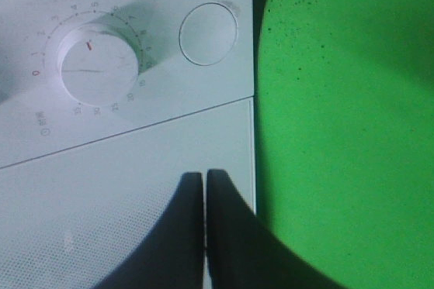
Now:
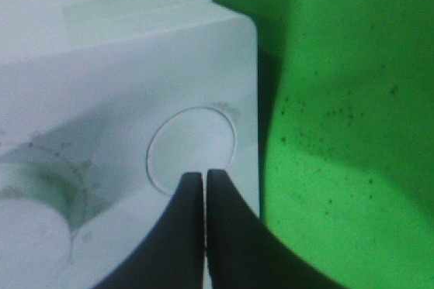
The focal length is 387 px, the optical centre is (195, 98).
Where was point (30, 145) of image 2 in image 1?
[112, 14]
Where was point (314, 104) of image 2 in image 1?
out of view
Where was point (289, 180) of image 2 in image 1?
[273, 61]
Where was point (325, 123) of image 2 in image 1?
[293, 11]
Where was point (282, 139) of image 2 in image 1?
[269, 29]
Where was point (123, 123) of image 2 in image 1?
[166, 7]
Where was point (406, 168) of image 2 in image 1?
[333, 24]
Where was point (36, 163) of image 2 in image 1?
[115, 27]
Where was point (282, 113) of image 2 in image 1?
[268, 10]
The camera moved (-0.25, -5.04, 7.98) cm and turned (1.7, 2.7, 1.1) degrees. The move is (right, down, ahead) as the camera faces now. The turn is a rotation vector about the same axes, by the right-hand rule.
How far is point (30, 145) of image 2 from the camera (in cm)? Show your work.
Match in image 1: (112, 14)
Lens distortion: small
Without the rotation = (112, 14) rotated by (-1.7, -2.7, -1.1) degrees = (92, 27)
Parallax in y = 27 - 145 = -118 px
Pixels from centre = 27 - 98 = -71 px
Depth = (focal length * move down - pixels from centre * move ahead) / parallax = (387 * (-5.04) - (-71) * 7.98) / (-118) = (-1950.48 - (-566.58)) / (-118) = -1383.9 / (-118) = 11.7 cm
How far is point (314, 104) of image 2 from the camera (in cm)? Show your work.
Match in image 1: out of view, so can't triangulate
Depth by eye ≈ 13.5 cm
